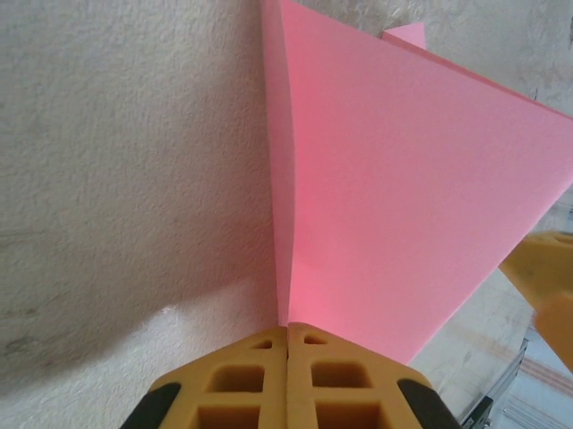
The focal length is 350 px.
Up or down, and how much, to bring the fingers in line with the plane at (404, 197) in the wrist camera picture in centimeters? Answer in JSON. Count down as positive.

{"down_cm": -2.0}

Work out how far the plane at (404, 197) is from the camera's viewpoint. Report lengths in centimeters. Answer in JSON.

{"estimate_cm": 12.9}

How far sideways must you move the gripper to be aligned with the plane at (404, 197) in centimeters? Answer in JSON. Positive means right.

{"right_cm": 4.4}

